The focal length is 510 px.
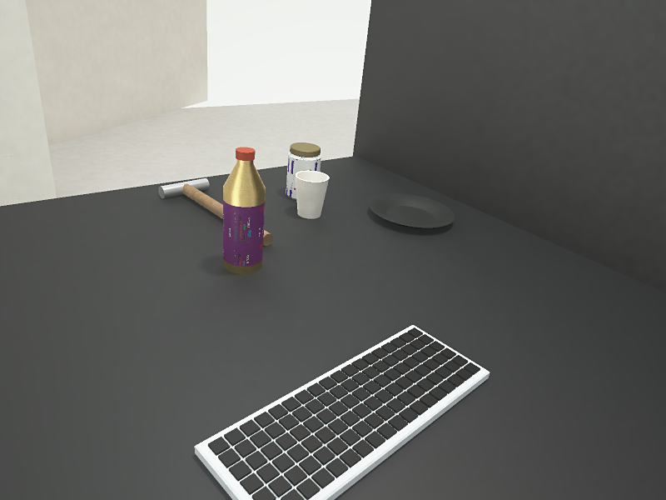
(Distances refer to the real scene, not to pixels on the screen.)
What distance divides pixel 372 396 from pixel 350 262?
361 mm

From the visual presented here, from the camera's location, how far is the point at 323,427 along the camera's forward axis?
21.62 inches

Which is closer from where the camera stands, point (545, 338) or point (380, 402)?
point (380, 402)

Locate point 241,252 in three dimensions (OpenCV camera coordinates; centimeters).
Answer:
(-15.1, 0.3, 83.3)

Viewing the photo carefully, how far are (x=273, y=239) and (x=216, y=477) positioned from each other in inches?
21.25

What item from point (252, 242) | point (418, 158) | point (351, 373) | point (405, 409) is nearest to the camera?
point (405, 409)

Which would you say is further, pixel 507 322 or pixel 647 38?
pixel 647 38

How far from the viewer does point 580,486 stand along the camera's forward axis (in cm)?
53.5

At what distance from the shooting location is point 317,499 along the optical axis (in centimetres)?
47.5

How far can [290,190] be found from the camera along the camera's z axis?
1160 mm

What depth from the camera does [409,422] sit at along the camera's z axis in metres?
0.571

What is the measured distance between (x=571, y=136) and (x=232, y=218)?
693mm

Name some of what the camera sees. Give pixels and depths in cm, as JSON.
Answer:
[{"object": "cup", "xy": [310, 192], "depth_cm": 104.9}, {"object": "bottle", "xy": [243, 216], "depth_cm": 80.4}, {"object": "hammer", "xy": [201, 198], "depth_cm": 106.9}, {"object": "keyboard", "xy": [340, 421], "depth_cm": 56.0}]

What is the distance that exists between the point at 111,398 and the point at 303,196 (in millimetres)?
587

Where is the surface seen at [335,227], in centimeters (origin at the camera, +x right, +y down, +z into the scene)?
(0.4, -4.8, 105.9)

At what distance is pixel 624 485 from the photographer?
1.779 ft

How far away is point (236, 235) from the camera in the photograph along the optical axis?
0.820 m

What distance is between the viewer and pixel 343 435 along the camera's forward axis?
543mm
